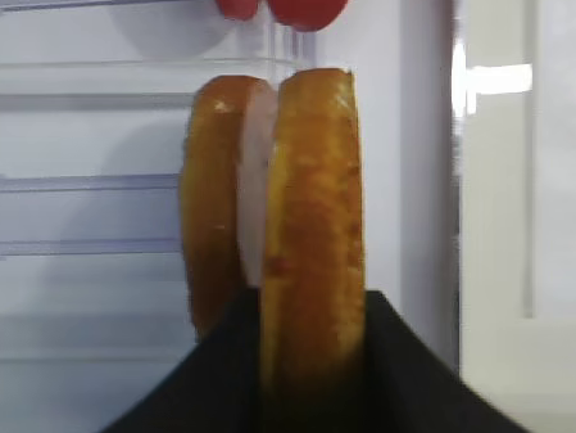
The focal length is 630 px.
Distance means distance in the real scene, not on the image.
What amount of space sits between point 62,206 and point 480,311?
18.8 centimetres

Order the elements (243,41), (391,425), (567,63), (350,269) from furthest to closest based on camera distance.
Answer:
(243,41) > (567,63) > (350,269) > (391,425)

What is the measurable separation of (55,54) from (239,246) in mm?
165

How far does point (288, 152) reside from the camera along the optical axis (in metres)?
0.107

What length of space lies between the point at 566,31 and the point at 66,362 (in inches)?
10.11

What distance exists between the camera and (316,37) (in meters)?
0.265

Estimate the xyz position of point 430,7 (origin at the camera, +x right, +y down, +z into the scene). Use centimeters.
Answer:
(5.9, -8.7, 25.6)

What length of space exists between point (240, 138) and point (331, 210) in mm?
78

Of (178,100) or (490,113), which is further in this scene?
(178,100)

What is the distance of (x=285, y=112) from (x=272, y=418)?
0.053 m

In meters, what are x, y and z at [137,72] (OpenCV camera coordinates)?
(-0.066, -0.063, 0.278)

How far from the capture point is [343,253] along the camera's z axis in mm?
99

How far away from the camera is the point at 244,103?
0.586 feet

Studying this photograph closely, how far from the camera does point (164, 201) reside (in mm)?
280

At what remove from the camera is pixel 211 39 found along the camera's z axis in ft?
0.891

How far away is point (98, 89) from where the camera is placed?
28.1cm

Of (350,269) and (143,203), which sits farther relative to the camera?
(143,203)

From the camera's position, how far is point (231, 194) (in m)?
0.169

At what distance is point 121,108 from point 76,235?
61 millimetres

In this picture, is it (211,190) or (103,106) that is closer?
(211,190)

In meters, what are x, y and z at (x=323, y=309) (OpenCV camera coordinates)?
(0.006, 0.014, 0.098)

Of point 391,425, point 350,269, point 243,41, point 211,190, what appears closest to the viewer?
point 391,425

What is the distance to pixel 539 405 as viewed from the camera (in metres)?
0.261
